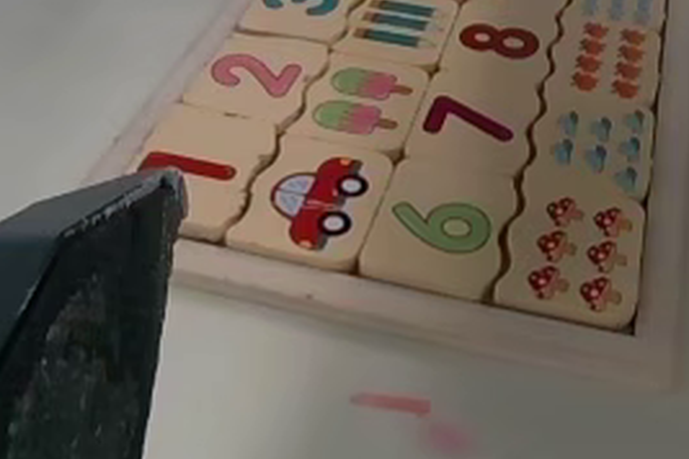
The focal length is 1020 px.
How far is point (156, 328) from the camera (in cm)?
9.6
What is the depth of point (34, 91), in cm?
24.7
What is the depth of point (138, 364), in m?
0.09
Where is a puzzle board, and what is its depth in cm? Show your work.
Pixel: (427, 145)
Opposite edges: (187, 54), (688, 157)
Span in the image = √((688 − 187)² + (157 − 54)²) = 511 px
True span ≈ 12.8 cm
Distance from the camera = focal length × true span / span in the image = 1020 × 12.8 / 511 = 25.5 cm
